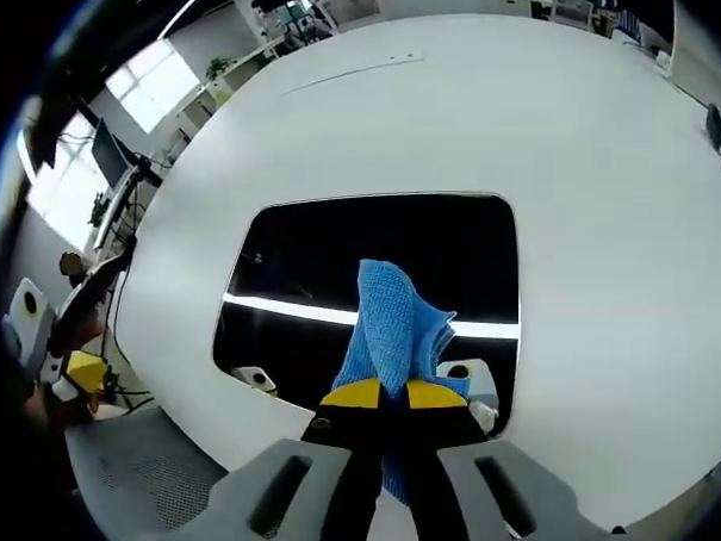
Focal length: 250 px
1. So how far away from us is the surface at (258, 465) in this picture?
The depth is 4.7cm.
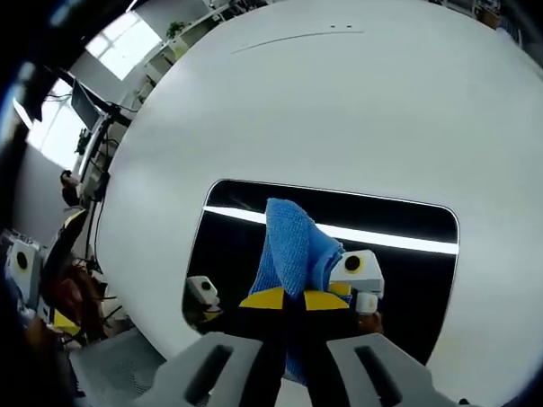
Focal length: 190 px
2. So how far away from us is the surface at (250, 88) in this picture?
The depth is 23.6cm.
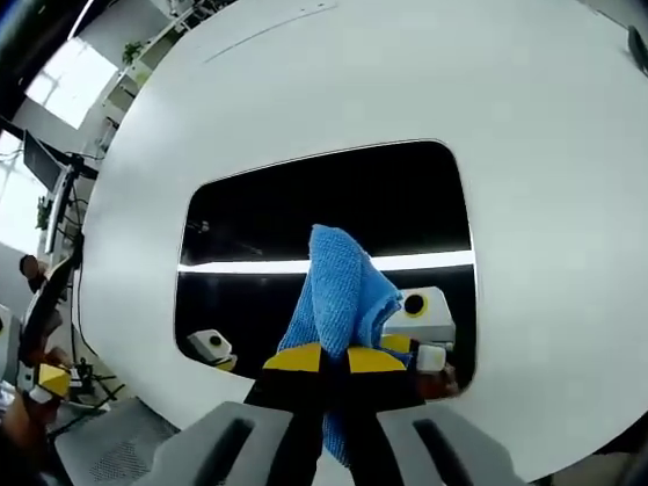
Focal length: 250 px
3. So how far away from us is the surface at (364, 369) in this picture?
The depth is 8.3cm.
